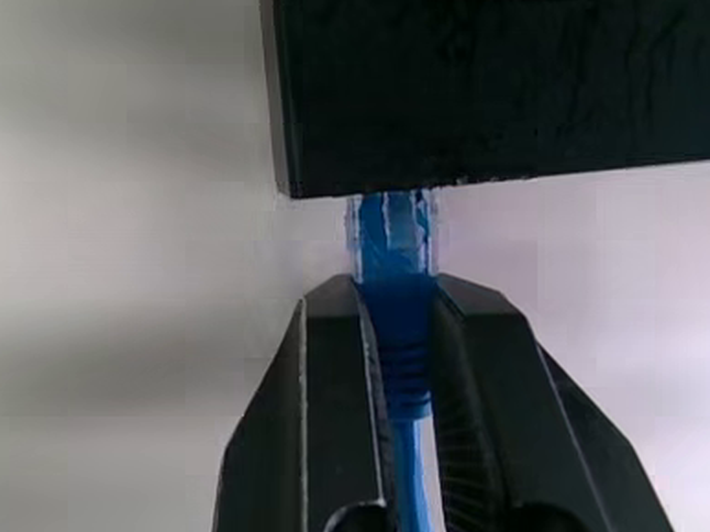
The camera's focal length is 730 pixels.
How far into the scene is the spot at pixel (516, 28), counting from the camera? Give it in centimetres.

I'd estimate 7.8 cm.

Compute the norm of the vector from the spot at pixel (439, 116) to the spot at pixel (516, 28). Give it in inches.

They're about 0.5 in apart.

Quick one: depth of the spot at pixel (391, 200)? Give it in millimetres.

About 96 mm.

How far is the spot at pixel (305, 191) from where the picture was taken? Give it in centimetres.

7.7 cm from the camera.

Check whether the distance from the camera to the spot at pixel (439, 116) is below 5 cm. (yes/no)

no

